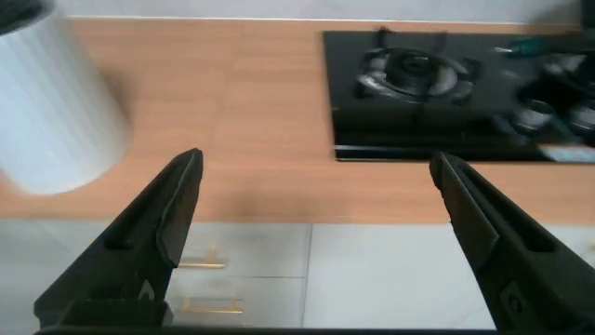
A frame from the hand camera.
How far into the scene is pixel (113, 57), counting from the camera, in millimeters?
Approximately 621 mm.
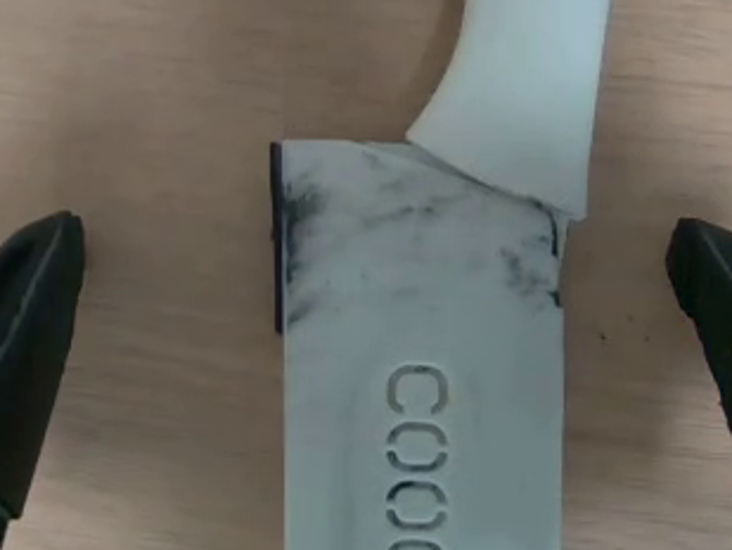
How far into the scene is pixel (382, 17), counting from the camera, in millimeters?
Approximately 142 mm.
